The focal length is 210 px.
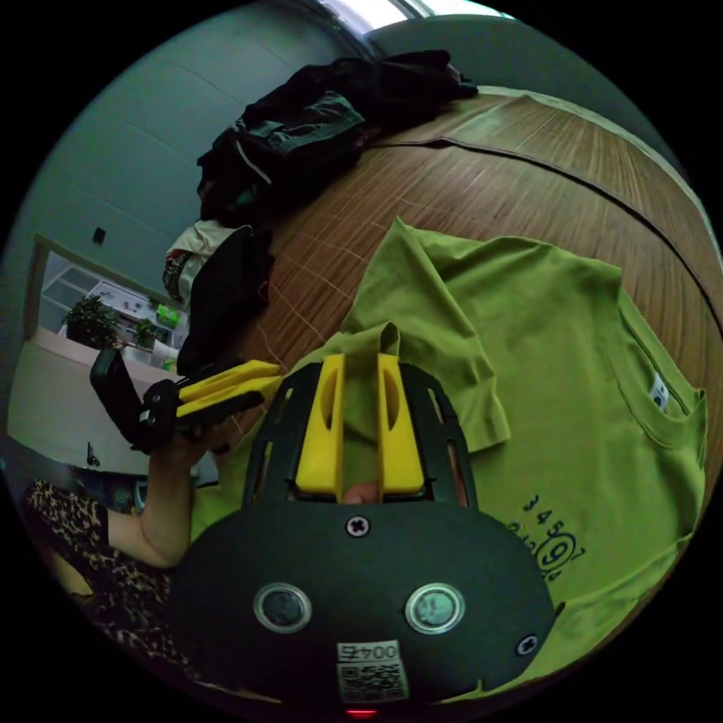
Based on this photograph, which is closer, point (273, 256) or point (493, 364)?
point (493, 364)

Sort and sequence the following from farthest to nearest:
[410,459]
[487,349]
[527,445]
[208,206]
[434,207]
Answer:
[208,206] → [434,207] → [487,349] → [527,445] → [410,459]

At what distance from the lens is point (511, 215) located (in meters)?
0.170

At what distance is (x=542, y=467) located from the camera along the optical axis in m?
0.117

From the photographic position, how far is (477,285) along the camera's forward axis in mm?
173

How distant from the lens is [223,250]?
0.382 m

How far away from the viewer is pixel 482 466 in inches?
5.59

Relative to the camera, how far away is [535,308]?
14.3 cm

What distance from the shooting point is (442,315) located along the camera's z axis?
0.178m

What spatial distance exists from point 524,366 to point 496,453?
0.242 ft

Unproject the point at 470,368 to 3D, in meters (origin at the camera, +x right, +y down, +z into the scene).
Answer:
(0.085, 0.000, 0.155)

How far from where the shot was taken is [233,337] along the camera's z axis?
37.3 centimetres

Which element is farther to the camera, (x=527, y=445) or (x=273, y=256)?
(x=273, y=256)

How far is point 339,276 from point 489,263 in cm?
18.6

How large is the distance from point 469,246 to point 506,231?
6.0 centimetres

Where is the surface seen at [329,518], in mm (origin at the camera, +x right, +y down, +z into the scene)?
(-9, 38, 46)

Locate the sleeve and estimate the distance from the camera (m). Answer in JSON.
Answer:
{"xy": [452, 354], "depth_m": 0.163}

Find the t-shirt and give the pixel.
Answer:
[557, 361]

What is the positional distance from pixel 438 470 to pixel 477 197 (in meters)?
0.312
